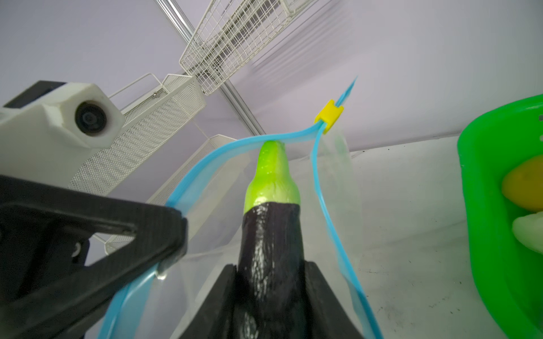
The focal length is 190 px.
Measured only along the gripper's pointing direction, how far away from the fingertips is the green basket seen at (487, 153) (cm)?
14.6 centimetres or so.
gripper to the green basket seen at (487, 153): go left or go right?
Pretty sure it's right.
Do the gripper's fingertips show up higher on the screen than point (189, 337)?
Yes.
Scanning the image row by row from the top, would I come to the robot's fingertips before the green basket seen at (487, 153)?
No.
